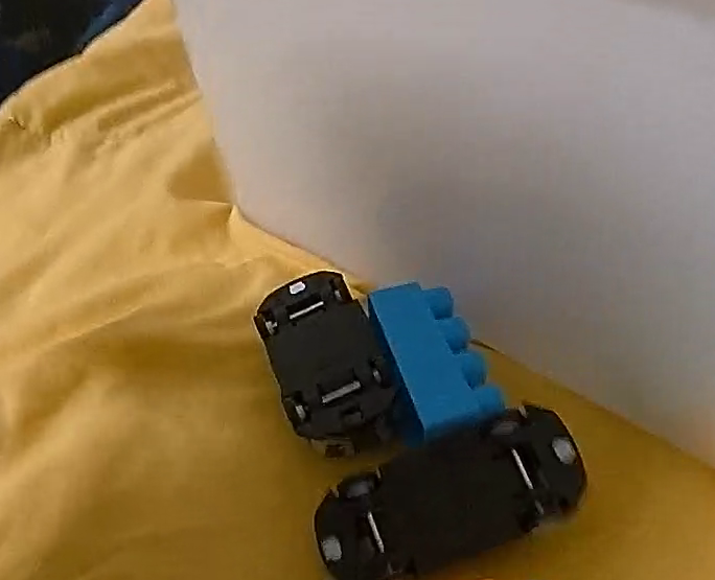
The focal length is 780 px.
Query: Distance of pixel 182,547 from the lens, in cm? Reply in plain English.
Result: The distance between the lens and pixel 182,547 is 19.5 centimetres.
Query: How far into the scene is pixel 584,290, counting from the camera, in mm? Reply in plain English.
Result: The distance from the camera to pixel 584,290 is 183 millimetres.
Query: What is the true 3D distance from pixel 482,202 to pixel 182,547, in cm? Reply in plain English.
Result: Pixel 482,202 and pixel 182,547 are 11.8 centimetres apart.
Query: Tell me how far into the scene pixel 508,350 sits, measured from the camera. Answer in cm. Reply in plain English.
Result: Pixel 508,350 appears at a camera distance of 22.2 centimetres.
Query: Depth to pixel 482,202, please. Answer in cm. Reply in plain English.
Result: The camera sees pixel 482,202 at a depth of 19.0 centimetres.
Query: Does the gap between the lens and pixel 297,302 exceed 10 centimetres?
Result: yep
